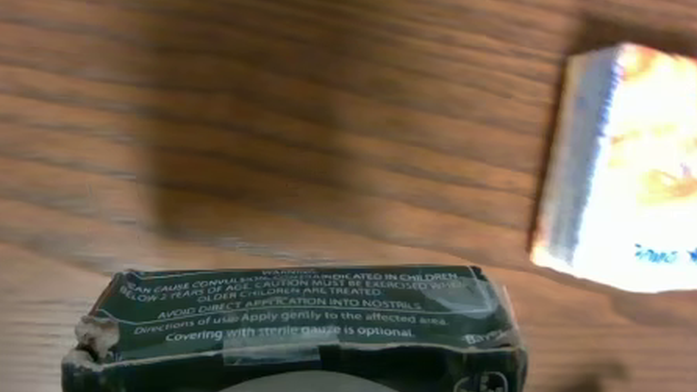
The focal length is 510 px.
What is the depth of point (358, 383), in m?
0.066
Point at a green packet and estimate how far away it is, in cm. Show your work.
Location: (283, 389)
Edges: (64, 389), (521, 385)
Size in the image = sqrt((521 - 64)**2 + (389 - 385)**2) = 457 px
Real size ~ 6.1 cm
Depth = focal length * real size / size in the image = 510 * 6.1 / 457 = 6.8 cm
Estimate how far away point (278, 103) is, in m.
0.165
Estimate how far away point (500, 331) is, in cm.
7.0
